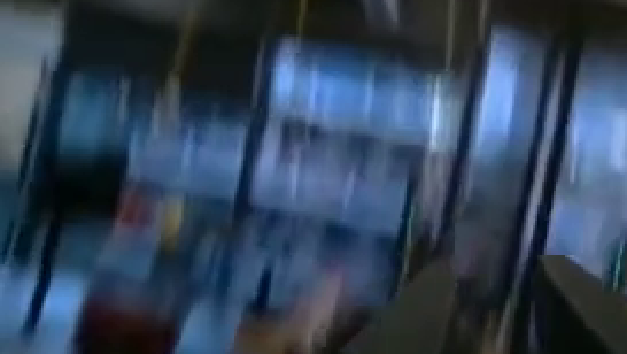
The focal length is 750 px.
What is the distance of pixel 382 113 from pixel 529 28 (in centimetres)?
80.2

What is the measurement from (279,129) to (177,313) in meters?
0.972

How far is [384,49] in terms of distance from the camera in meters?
3.533

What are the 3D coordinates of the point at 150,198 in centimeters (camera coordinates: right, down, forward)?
(-75.6, 10.1, 369.6)

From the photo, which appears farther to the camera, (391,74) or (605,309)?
(391,74)

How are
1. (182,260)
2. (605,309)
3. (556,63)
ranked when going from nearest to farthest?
(605,309), (556,63), (182,260)

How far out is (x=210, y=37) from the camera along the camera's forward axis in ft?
12.155

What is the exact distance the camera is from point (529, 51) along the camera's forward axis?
338.8 centimetres

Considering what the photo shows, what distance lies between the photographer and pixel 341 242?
137.18 inches

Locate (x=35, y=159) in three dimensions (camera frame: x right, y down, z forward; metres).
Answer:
(-1.323, -0.087, 3.835)

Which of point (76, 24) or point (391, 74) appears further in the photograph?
point (76, 24)

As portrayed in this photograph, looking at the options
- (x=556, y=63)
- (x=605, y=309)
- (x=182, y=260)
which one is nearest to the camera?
(x=605, y=309)

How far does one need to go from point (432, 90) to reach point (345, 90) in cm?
41.6

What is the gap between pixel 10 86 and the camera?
12.757ft

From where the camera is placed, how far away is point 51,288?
374.1 cm

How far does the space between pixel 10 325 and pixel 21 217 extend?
0.511 m

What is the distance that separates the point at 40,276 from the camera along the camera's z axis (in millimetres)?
3765

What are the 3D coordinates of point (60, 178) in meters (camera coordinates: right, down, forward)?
(-1.195, 0.003, 3.799)

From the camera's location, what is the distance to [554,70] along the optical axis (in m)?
3.358

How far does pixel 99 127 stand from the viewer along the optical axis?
3785 millimetres

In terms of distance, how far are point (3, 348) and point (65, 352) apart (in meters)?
0.266

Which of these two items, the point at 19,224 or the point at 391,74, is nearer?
the point at 391,74

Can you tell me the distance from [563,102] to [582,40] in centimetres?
30.7
